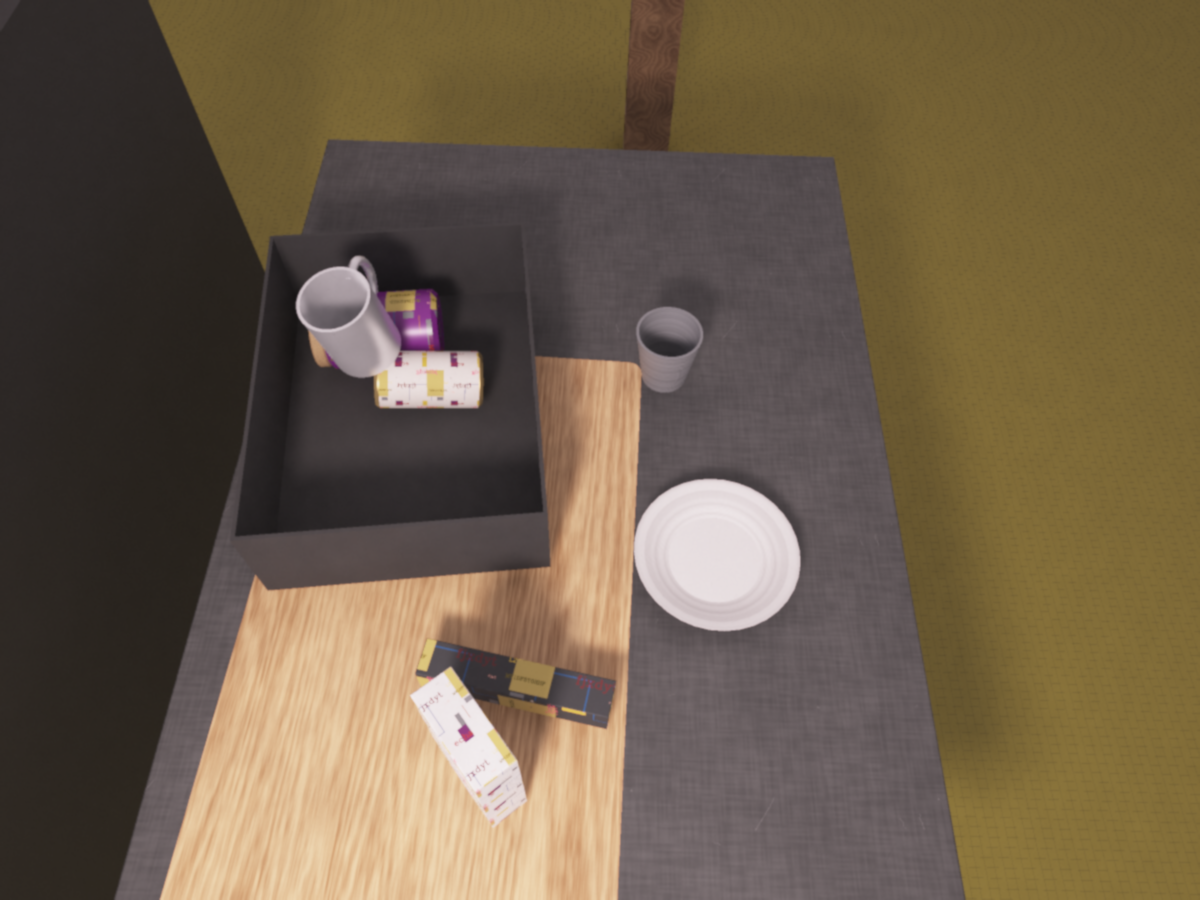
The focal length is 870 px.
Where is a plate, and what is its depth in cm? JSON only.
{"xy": [717, 554], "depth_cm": 95.6}
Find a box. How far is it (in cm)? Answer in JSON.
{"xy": [471, 746], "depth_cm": 68.1}
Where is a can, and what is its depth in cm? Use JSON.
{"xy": [431, 380], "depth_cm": 99.1}
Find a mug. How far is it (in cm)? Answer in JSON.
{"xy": [340, 306], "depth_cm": 97.1}
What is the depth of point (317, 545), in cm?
84.9
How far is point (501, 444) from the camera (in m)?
1.025
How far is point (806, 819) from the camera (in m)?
0.819
